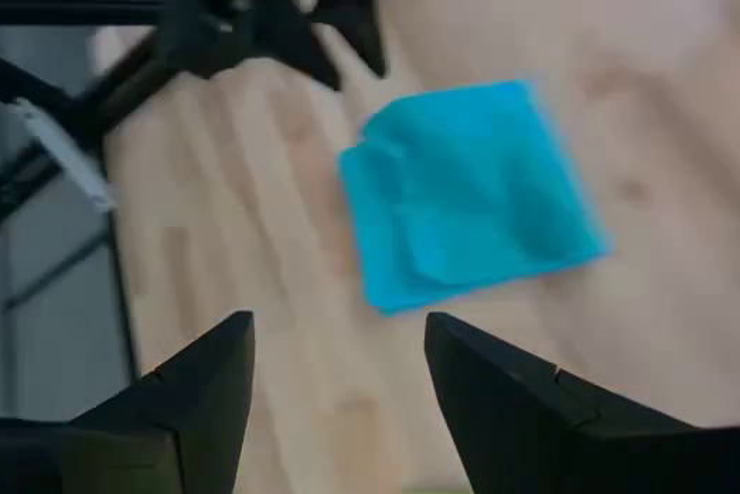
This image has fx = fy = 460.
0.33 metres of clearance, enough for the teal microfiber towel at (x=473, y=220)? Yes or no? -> yes
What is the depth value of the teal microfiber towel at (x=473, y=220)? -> 324 millimetres
